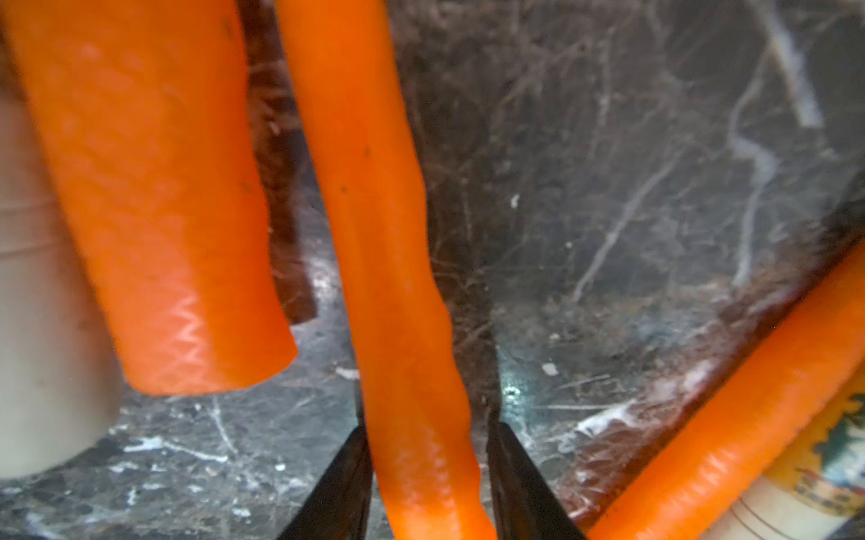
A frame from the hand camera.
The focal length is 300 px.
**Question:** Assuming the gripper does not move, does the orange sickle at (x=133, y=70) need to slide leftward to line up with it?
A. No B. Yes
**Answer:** A. No

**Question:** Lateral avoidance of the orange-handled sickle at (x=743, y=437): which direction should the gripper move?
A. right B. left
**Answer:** B. left

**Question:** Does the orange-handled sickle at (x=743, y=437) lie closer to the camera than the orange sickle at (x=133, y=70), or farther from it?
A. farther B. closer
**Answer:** A. farther

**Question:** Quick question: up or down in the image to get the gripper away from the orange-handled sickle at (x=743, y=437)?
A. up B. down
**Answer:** B. down

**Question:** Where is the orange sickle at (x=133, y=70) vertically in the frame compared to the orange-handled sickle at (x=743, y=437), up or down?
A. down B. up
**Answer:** B. up

